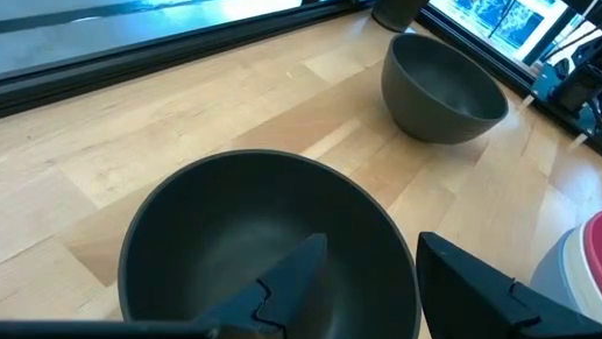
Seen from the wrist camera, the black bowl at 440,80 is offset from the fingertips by 0.124 metres to the right.
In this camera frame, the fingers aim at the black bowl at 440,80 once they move up.
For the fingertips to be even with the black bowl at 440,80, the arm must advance 0.411 metres.
